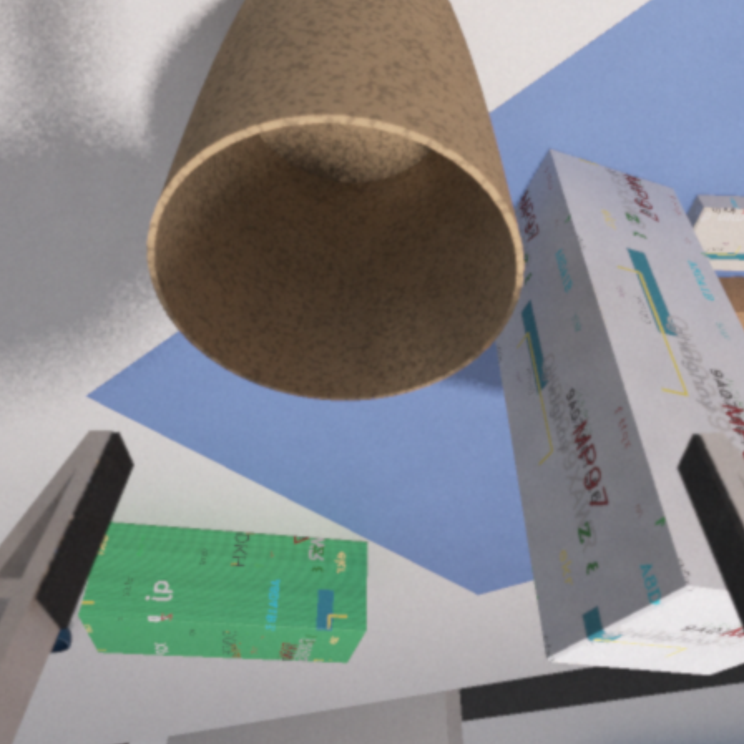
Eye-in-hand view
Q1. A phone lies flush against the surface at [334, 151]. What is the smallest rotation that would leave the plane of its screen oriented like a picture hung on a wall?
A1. 90 deg

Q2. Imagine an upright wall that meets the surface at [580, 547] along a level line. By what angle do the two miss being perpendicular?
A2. 90 deg

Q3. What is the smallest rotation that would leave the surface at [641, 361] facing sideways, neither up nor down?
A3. 0 deg

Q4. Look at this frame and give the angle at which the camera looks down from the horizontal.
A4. 40 deg

